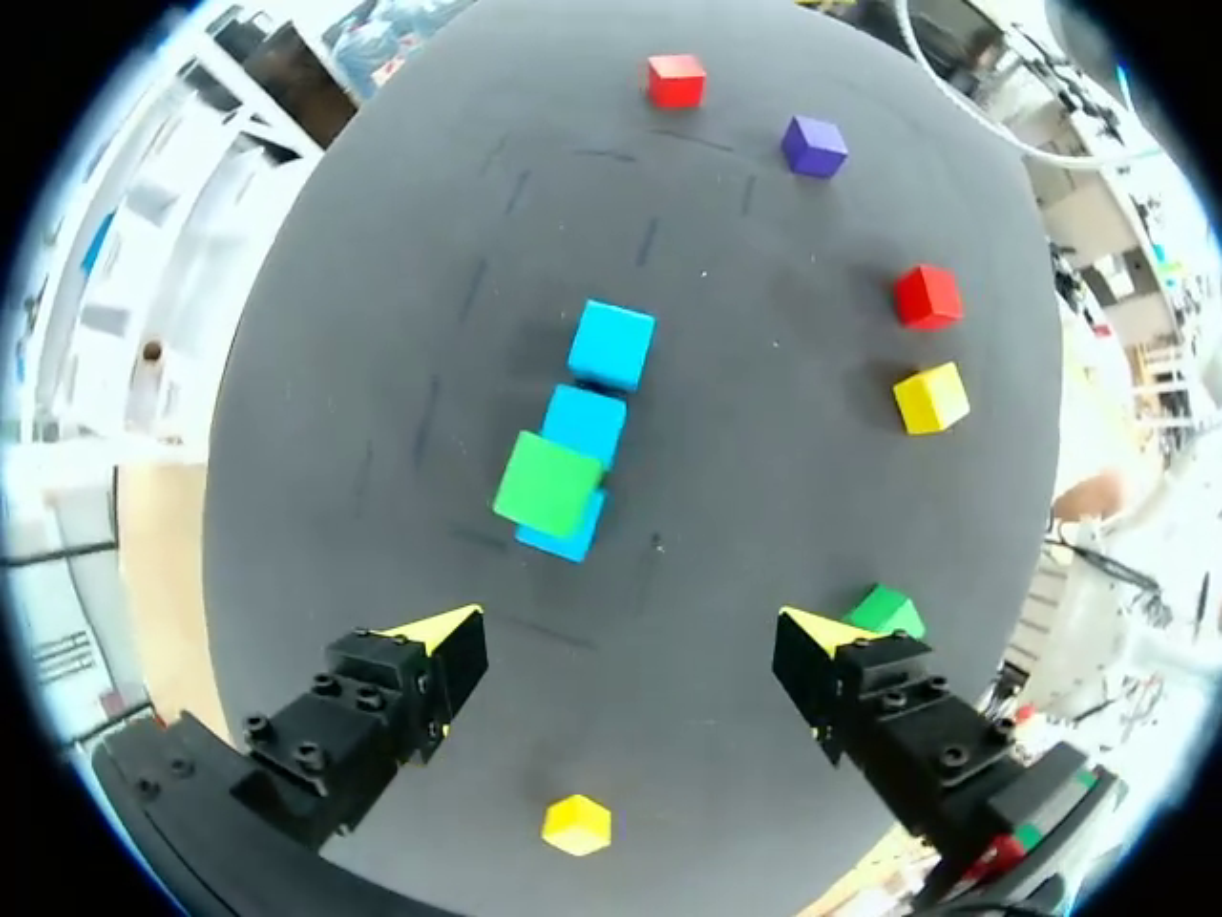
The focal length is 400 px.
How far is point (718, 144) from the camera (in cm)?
19.1
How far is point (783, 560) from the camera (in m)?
0.194
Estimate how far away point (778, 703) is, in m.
0.195
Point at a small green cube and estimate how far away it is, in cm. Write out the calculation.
Position in the image: (548, 484)
Edge pixels: (505, 471), (587, 504)
Span in the image = √((587 - 505)² + (504 - 471)²) = 88 px
Physical span ≈ 3.0 cm
Depth = focal length · physical span / span in the image = 400 · 3.0 / 88 = 13.6 cm
